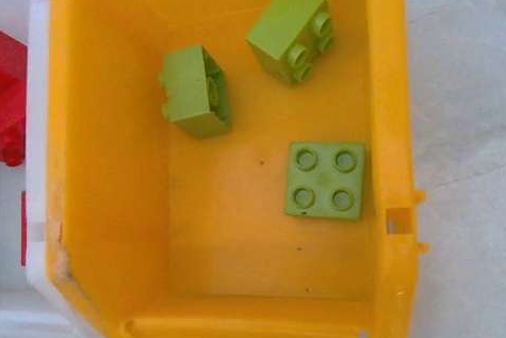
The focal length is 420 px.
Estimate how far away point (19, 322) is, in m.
0.20
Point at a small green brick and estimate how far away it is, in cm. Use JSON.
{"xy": [325, 171], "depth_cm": 17.4}
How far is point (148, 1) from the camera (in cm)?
19.3
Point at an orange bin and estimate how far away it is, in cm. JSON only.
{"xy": [176, 251], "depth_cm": 21.4}
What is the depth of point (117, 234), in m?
0.17
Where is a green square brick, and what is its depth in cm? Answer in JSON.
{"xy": [292, 32], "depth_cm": 17.0}
